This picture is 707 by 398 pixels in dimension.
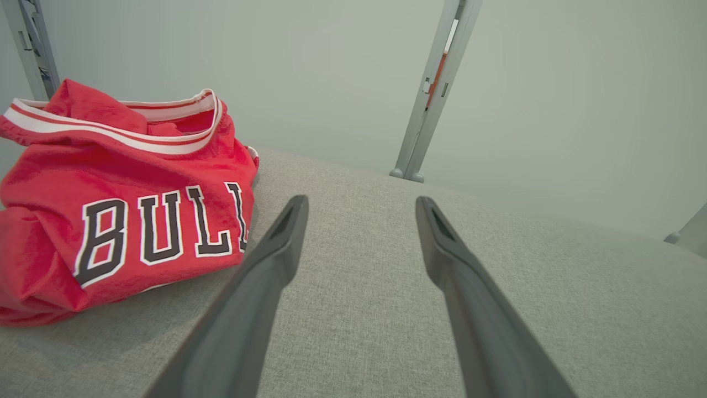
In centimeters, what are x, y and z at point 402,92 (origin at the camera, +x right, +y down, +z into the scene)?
(12.6, -25.1, 68.7)

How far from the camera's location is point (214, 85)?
0.707m

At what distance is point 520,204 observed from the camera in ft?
2.679

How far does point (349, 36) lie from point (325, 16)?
0.230ft

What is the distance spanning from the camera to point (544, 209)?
0.822 metres

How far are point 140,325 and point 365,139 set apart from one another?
64.5 cm

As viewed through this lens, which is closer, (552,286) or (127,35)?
(552,286)

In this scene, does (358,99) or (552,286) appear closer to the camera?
(552,286)

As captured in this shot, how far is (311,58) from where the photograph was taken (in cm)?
66.3

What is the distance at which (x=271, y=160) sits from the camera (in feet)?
1.404

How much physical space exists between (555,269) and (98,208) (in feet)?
1.490

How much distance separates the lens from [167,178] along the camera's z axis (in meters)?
0.202

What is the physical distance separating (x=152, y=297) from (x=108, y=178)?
0.096 m

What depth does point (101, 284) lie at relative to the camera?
0.483 ft

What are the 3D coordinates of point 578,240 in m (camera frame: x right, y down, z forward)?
(0.348, 0.078, 0.406)

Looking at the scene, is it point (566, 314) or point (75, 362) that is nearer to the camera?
point (75, 362)

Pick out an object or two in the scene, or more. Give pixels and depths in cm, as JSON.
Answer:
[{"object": "jersey", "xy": [121, 193], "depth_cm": 18.9}]

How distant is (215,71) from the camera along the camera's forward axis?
68.9cm
